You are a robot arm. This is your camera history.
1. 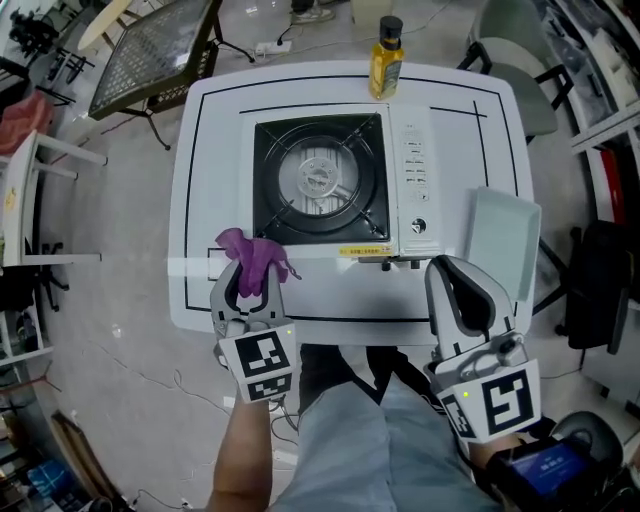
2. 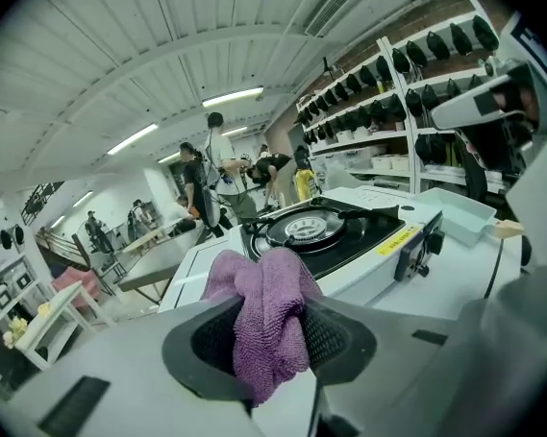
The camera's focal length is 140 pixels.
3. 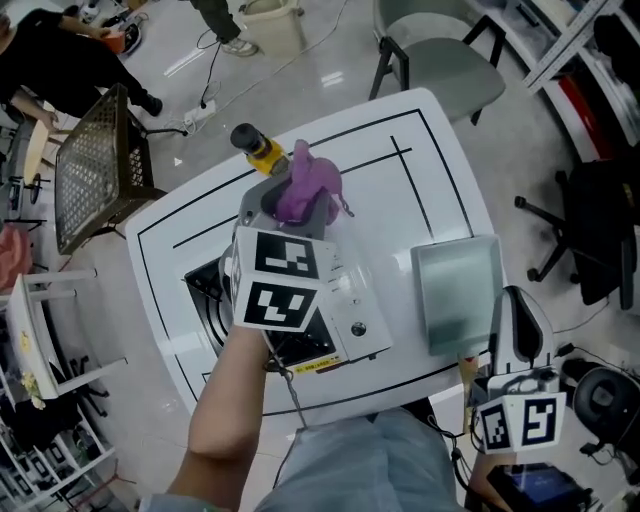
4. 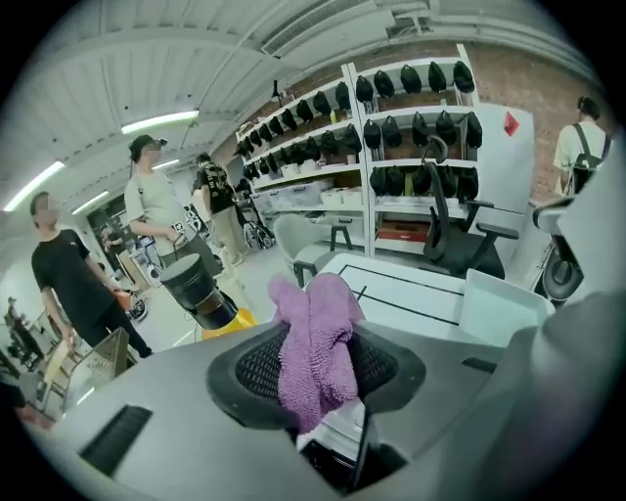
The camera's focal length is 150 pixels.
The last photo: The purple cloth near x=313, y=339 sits 0.07 m from the camera.
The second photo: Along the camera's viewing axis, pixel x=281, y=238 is 0.23 m out.
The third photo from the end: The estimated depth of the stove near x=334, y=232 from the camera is 0.19 m.
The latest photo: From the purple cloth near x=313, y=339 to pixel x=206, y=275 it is 0.08 m.
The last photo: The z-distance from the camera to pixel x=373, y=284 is 0.31 m.
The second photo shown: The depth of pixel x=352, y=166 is 1.98 m.
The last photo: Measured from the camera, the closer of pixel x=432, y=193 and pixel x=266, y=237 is pixel x=432, y=193.
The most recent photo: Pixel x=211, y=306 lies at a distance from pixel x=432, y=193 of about 1.72 m.
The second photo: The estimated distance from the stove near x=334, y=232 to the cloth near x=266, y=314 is 0.15 m.
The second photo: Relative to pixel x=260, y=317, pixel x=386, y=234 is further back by 0.09 m.
